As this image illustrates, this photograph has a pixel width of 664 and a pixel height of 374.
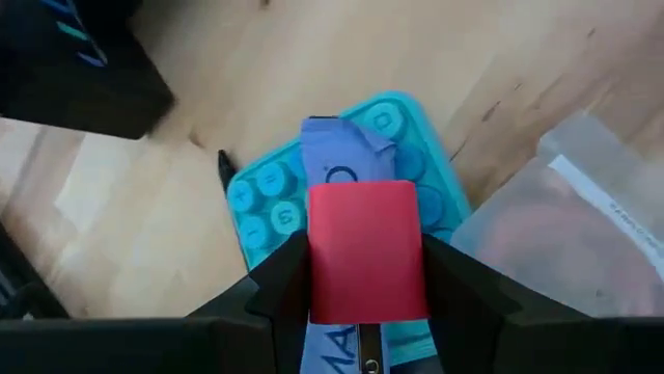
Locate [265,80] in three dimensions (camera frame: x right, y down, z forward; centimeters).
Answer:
(-4.1, -6.4, 19.6)

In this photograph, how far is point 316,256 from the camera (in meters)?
0.093

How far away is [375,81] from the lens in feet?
0.563

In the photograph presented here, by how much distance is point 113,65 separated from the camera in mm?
191

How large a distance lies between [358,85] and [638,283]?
0.147m

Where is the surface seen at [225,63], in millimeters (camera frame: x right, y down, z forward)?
(-68, -79, 208)

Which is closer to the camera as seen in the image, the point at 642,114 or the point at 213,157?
the point at 642,114

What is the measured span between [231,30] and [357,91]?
94 millimetres

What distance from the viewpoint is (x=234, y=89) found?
0.671 feet

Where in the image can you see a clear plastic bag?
(565, 234)

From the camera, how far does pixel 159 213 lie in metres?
0.226

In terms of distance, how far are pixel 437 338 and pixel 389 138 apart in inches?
3.19

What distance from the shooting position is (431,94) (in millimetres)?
161

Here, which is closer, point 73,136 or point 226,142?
point 226,142

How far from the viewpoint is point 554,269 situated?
141 millimetres

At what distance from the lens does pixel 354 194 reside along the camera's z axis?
9.7 cm

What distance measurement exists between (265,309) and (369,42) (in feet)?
0.501

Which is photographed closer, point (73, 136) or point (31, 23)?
point (31, 23)
